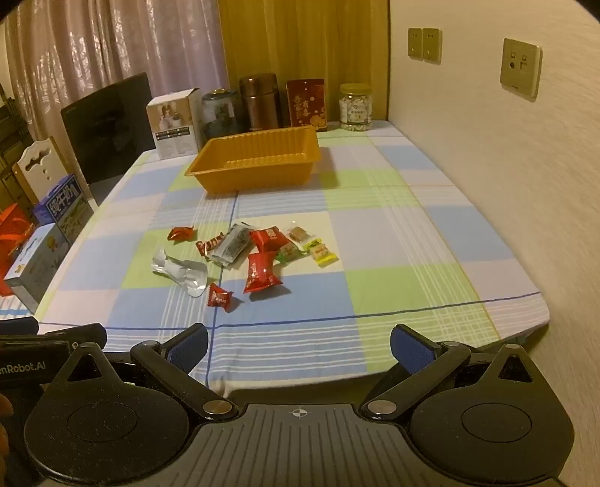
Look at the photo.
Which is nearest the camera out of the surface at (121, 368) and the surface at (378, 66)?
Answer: the surface at (121, 368)
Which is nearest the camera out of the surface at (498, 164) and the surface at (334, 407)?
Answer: the surface at (334, 407)
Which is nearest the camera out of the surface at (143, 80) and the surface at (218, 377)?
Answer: the surface at (218, 377)
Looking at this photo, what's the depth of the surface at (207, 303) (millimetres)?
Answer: 357mm
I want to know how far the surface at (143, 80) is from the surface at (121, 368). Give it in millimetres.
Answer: 1290mm
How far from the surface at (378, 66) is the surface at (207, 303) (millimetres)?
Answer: 849mm
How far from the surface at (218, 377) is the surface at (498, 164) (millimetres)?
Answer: 535mm
